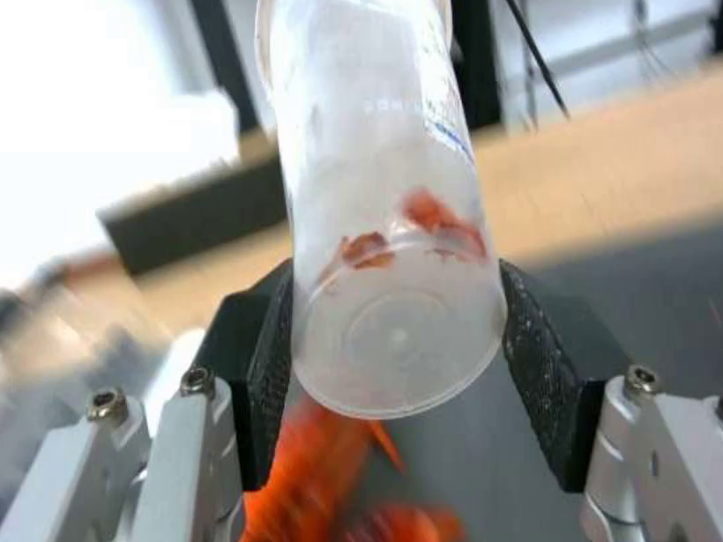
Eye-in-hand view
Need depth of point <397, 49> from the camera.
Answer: 12.1 cm
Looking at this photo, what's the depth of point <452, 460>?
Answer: 21.7 cm
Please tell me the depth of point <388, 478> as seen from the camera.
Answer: 22.0 cm
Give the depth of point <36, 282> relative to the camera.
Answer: 61.3 cm
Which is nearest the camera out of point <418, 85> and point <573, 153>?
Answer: point <418, 85>
